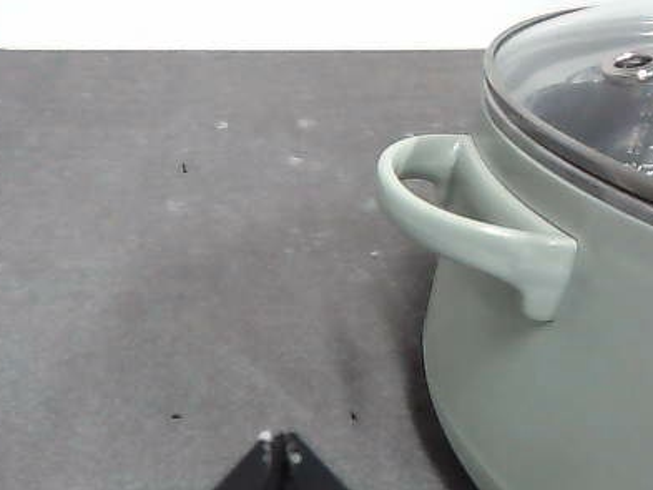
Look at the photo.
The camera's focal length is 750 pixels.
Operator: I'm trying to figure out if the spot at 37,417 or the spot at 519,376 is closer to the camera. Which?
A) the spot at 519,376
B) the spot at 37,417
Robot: A) the spot at 519,376
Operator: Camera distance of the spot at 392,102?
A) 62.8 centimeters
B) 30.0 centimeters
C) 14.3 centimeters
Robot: A) 62.8 centimeters
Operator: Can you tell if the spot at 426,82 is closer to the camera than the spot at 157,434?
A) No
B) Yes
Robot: A) No
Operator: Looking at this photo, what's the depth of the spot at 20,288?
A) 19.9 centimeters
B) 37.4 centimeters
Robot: B) 37.4 centimeters
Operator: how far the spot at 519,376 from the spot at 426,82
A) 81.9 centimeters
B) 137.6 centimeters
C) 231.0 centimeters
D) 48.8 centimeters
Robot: D) 48.8 centimeters
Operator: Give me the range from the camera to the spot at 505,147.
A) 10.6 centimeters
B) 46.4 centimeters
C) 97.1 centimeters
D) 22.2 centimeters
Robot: D) 22.2 centimeters
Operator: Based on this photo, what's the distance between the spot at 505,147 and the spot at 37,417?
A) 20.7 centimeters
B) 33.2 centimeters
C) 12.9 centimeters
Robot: A) 20.7 centimeters
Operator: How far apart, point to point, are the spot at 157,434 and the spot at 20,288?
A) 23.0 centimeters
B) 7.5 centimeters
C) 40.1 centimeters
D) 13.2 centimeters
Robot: D) 13.2 centimeters
